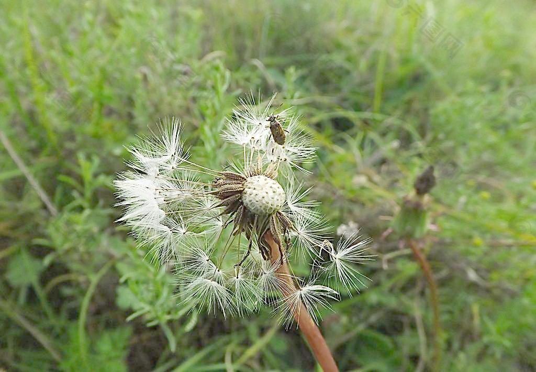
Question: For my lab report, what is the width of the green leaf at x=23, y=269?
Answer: The green leaf at x=23, y=269: about 0.010 m.

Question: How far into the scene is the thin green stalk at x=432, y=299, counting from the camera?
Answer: The camera is 0.193 m from the thin green stalk at x=432, y=299.

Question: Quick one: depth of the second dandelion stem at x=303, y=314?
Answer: Depth: 0.139 m.

